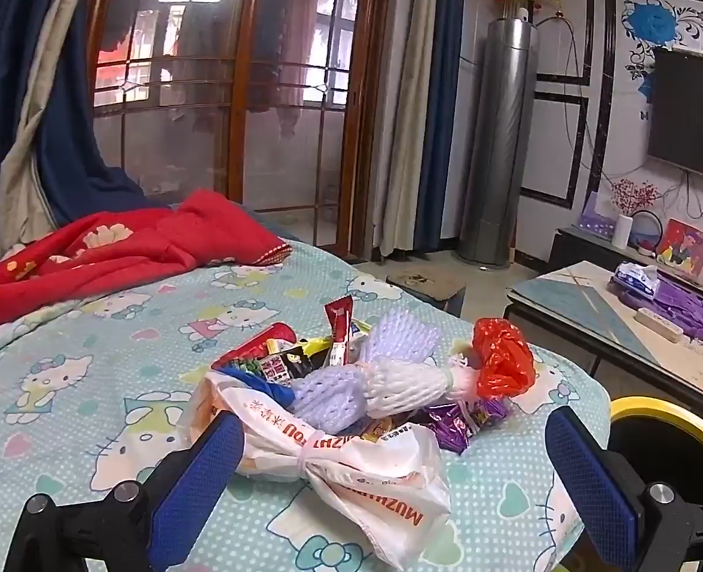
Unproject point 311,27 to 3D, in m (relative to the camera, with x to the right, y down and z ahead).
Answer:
(-0.271, -1.493, 1.742)

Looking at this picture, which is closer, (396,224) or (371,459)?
(371,459)

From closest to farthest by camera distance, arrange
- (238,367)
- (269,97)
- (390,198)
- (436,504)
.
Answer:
(436,504)
(238,367)
(269,97)
(390,198)

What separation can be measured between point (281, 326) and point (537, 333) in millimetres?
777

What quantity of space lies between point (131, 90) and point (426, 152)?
1.692m

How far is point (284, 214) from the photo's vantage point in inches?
84.14

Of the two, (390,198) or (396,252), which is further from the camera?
(396,252)

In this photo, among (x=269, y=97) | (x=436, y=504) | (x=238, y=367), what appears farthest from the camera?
(x=269, y=97)

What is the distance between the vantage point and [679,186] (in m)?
1.465

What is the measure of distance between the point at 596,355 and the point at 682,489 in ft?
1.563

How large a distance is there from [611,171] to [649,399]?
2.114 m

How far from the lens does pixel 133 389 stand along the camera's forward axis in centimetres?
29.2

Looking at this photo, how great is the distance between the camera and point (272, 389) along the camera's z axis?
10.04 inches

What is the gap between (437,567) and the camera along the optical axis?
16.4cm

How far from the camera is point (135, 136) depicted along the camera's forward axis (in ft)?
4.759

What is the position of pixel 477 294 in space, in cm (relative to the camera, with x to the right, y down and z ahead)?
(71.5, 4.3, 200.7)

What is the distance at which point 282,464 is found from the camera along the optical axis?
19.1 cm

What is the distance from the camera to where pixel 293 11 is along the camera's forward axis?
1.641 metres

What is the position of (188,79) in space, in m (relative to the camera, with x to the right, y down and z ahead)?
(-0.827, -1.025, 1.490)

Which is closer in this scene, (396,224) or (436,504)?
(436,504)

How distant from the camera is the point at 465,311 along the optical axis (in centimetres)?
179.6

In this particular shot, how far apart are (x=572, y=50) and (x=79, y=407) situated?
9.641ft

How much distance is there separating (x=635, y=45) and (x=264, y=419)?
2.766 m
